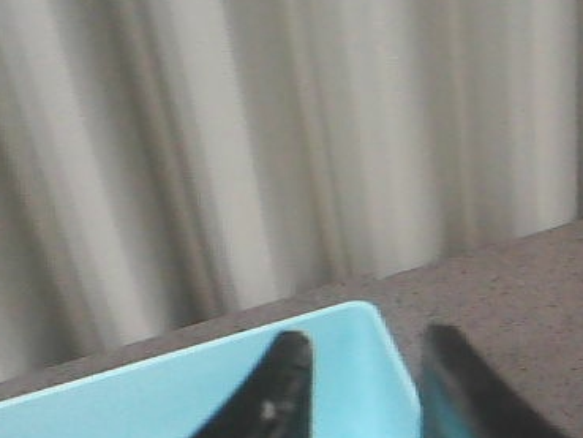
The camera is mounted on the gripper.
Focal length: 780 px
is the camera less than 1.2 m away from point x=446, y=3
yep
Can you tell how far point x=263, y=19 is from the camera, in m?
0.568 m or so.
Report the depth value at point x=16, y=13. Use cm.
About 52.6 cm.
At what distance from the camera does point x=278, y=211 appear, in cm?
Point x=278, y=211 sits about 61.4 cm away.
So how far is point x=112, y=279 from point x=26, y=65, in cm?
Estimated: 16.7 cm.
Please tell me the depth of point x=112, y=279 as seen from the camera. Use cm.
I'd estimate 60.7 cm.
